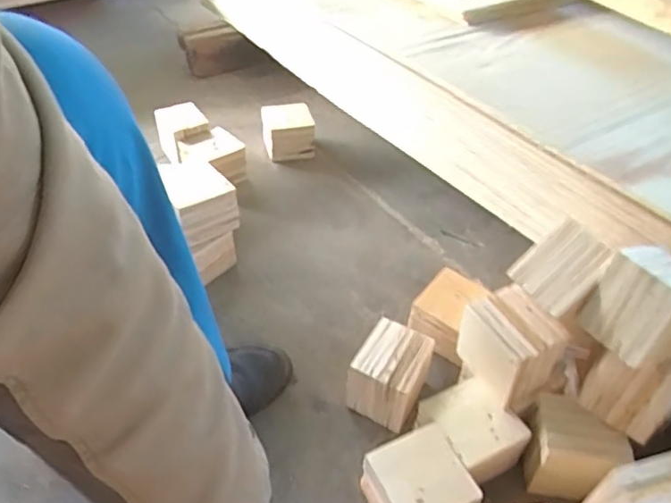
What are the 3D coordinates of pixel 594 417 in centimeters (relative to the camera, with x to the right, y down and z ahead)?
(30.3, 19.4, 65.0)

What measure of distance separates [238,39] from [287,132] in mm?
451

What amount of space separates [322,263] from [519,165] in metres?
0.361

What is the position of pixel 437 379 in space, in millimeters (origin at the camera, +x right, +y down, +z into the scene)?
(149, 186, 811)

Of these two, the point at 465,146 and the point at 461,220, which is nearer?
the point at 465,146

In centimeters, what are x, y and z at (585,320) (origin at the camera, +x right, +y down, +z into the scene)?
(28.0, 7.7, 62.2)

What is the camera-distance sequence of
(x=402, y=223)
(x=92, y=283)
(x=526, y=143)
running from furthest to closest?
(x=402, y=223)
(x=526, y=143)
(x=92, y=283)

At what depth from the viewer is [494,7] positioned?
1.369 metres

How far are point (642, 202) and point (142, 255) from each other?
0.625 metres

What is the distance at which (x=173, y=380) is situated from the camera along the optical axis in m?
0.314

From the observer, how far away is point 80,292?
25.5cm

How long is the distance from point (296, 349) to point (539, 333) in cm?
33.3

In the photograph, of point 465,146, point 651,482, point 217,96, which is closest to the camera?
point 651,482

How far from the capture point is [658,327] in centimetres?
55.6

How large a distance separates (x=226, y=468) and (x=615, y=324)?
1.411ft

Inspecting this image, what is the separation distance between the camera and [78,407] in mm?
286

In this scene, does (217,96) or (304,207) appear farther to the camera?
(217,96)

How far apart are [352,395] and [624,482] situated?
0.322 metres

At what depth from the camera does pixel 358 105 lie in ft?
3.759

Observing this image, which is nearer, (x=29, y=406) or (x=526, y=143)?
(x=29, y=406)

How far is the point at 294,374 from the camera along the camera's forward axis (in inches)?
30.59

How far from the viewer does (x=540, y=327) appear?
25.94 inches

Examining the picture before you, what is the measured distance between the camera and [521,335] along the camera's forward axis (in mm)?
633
